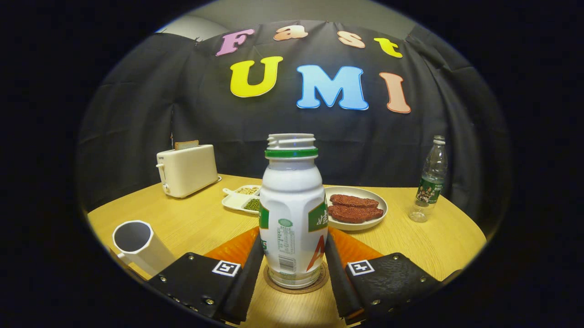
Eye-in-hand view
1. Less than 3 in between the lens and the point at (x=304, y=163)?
no
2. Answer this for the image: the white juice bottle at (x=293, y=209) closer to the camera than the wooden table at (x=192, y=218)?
yes
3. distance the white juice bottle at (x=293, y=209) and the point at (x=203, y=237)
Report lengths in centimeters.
roughly 27.8 cm
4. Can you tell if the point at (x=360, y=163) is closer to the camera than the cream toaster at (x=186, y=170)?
no
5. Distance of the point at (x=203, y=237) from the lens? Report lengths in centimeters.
Roughly 24.0 cm.
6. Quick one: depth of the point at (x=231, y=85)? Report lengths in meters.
Around 0.714 m.
